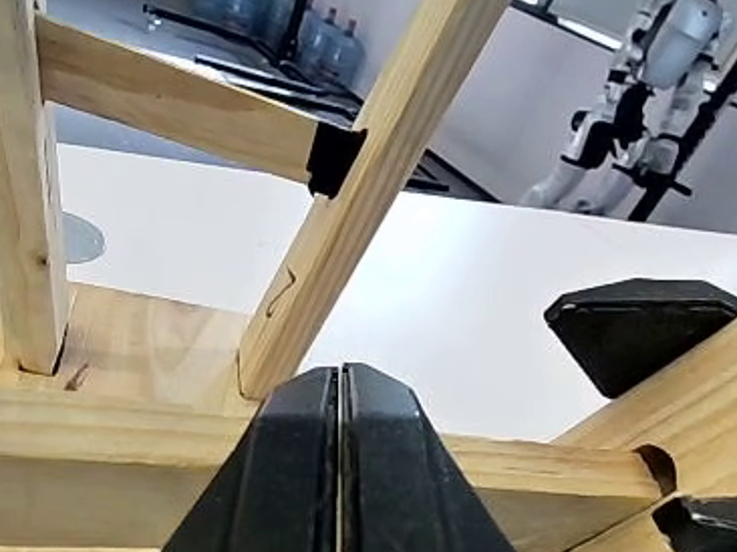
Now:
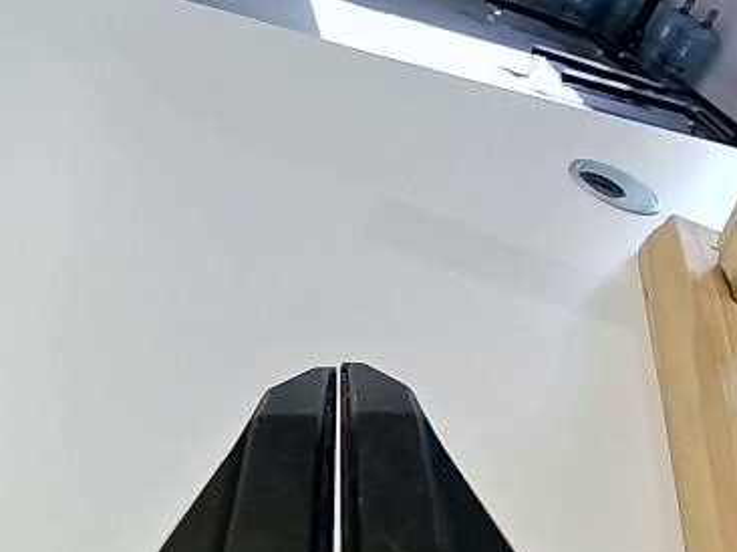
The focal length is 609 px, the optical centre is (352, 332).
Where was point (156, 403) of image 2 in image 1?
out of view
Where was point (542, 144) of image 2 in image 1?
out of view
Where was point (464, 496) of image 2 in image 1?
on the gripper
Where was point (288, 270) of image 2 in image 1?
out of view
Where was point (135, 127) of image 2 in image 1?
out of view
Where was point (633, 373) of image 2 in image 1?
out of view
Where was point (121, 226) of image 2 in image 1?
out of view
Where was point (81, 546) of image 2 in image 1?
out of view
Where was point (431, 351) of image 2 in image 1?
out of view
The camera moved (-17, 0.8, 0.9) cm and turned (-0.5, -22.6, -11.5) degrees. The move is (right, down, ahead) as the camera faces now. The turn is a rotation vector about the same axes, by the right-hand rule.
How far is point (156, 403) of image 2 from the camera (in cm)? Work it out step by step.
Same point in image 1: out of view, so can't triangulate
Depth by eye ≈ 16.8 cm
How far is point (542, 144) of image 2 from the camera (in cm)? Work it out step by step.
Same point in image 1: out of view, so can't triangulate
Depth by eye ≈ 40.2 cm
